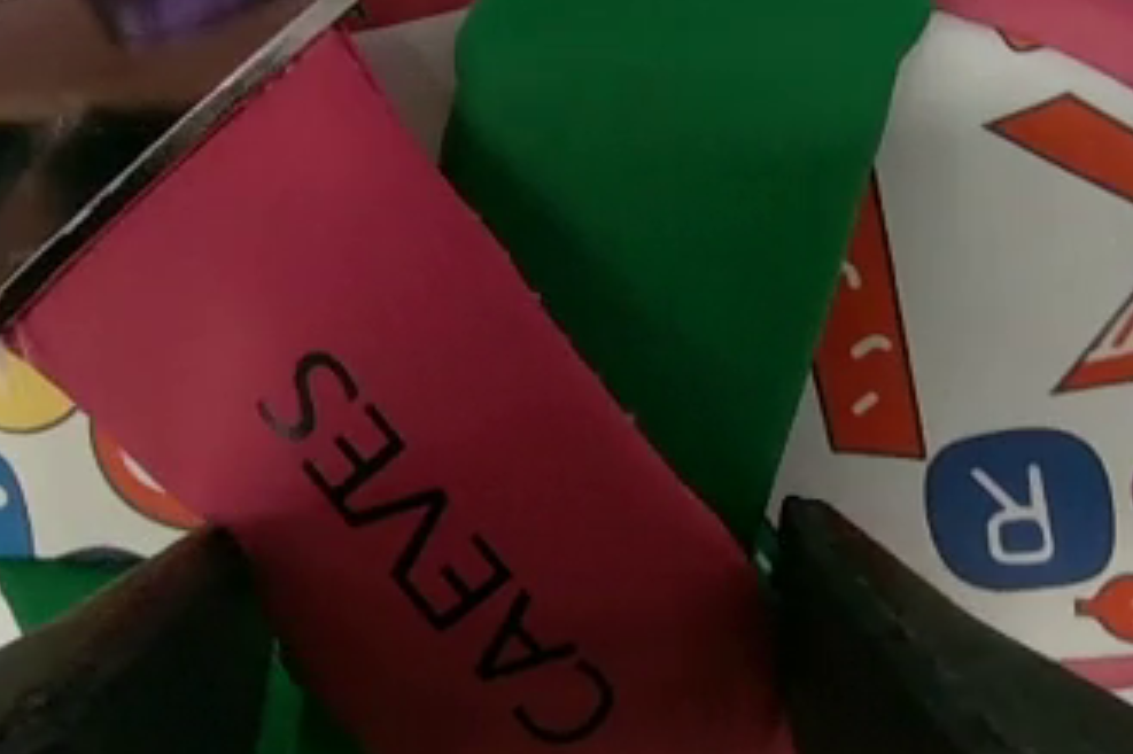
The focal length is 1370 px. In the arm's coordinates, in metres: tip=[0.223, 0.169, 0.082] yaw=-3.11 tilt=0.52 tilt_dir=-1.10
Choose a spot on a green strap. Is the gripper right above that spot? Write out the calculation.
Green strap: at (649, 177)
Spot straight below the gripper: (523, 533)
Gap right in the image ≈ 0.014 m
Gap up in the image ≈ 0.041 m
Image right, in the arm's axes = (cos(yaw), sin(yaw)) = (cos(-3.11), sin(-3.11)) = (-1.000, -0.032)
Image up, in the arm's axes = (-sin(yaw), cos(yaw)) = (0.032, -1.000)
Move = gap right × image right + gap up × image up = 0.014 × (-1.000, -0.032) + 0.041 × (0.032, -1.000) = (-0.013, -0.041) m
Goal = tip + move = (0.223, 0.169) + (-0.013, -0.041) = (0.210, 0.128) m
Length of the move = √((-0.013)² + (-0.041)²) = 0.043 m
Lined up (within 0.02 m)? 0.043 ≥ 0.02, so no
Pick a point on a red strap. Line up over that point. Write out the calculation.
Red strap: at (442, 473)
Spot straight below the gripper: (523, 533)
Gap right in the image ≈ -0.001 m
Gap up in the image ≈ 0.017 m
Image right, in the arm's axes = (cos(yaw), sin(yaw)) = (cos(-3.11), sin(-3.11)) = (-1.000, -0.032)
Image up, in the arm's axes = (-sin(yaw), cos(yaw)) = (0.032, -1.000)
Move = gap right × image right + gap up × image up = -0.001 × (-1.000, -0.032) + 0.017 × (0.032, -1.000) = (0.002, -0.017) m
Goal = tip + move = (0.223, 0.169) + (0.002, -0.017) = (0.225, 0.152) m
Length of the move = √(0.002² + (-0.017)²) = 0.017 m
Lined up already (within 0.02 m)? 0.017 < 0.02, so yes
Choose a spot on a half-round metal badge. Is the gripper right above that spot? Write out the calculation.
Half-round metal badge: at (84, 91)
Spot straight below the gripper: (523, 533)
Gap right in the image ≈ -0.035 m
Gap up in the image ≈ 0.050 m
Image right, in the arm's axes = (cos(yaw), sin(yaw)) = (cos(-3.11), sin(-3.11)) = (-1.000, -0.032)
Image up, in the arm's axes = (-sin(yaw), cos(yaw)) = (0.032, -1.000)
Move = gap right × image right + gap up × image up = -0.035 × (-1.000, -0.032) + 0.050 × (0.032, -1.000) = (0.037, -0.049) m
Goal = tip + move = (0.223, 0.169) + (0.037, -0.049) = (0.260, 0.120) m
Length of the move = √(0.037² + (-0.049)²) = 0.061 m
Lined up (within 0.02 m)? 0.061 ≥ 0.02, so no
